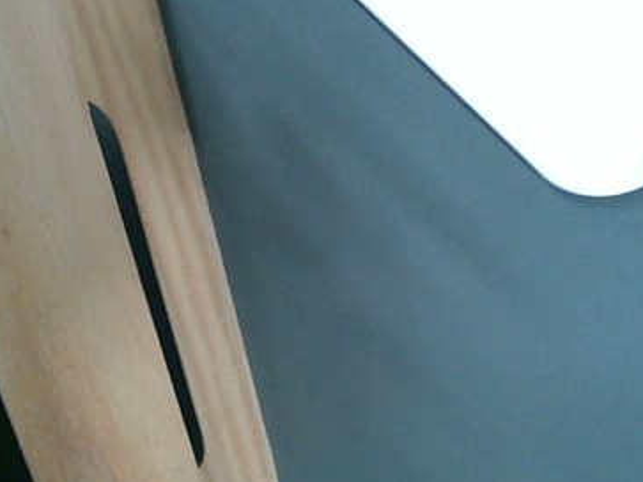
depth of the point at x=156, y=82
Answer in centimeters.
about 35.5 cm
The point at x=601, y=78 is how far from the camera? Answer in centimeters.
about 31.3 cm
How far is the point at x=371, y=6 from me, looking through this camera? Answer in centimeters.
about 33.3 cm
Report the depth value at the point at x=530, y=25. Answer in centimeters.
about 31.6 cm
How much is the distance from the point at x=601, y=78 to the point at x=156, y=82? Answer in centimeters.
about 21.2 cm
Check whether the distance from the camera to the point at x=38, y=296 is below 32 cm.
yes
